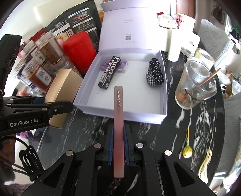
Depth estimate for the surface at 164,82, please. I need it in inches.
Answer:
Roughly 8.0 in.
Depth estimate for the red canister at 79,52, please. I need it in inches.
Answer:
Roughly 9.9 in.
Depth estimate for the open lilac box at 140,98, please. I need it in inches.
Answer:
Roughly 9.9 in.
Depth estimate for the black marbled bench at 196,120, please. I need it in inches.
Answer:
Roughly 7.4 in.
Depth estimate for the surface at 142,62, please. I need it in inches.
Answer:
Roughly 12.1 in.
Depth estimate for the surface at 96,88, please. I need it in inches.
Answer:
Roughly 11.7 in.
